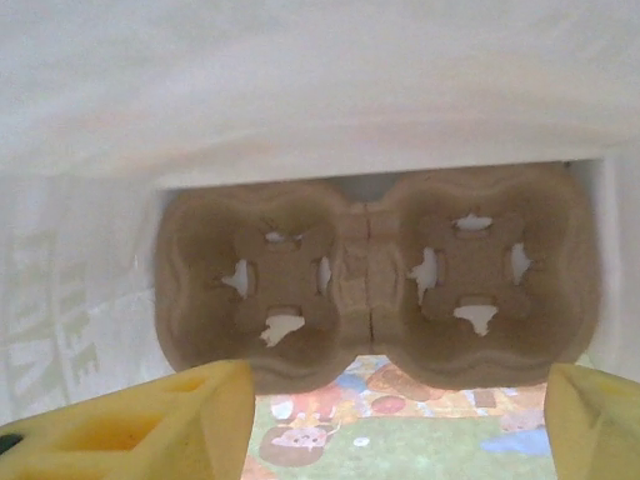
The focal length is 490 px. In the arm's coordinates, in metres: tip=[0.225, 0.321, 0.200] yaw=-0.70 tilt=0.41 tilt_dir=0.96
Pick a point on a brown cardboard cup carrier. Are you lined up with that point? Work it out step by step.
Brown cardboard cup carrier: at (373, 279)
Spot straight below the gripper: (411, 259)
Error right in the picture ≈ -0.018 m
Error up in the picture ≈ -0.008 m
Picture right, in the arm's axes = (cos(yaw), sin(yaw)) = (cos(-0.70), sin(-0.70)) = (0.765, -0.644)
Picture up, in the arm's axes = (-sin(yaw), cos(yaw)) = (0.644, 0.765)
Move = error right × picture right + error up × picture up = -0.018 × (0.765, -0.644) + (-0.008) × (0.644, 0.765) = (-0.019, 0.005) m
New position = tip + move = (0.225, 0.321) + (-0.019, 0.005) = (0.206, 0.326) m
Length of the move = √((-0.019)² + 0.005²) = 0.01965 m
Lined up (within 0.02 m)? 0.01965 < 0.02, so yes
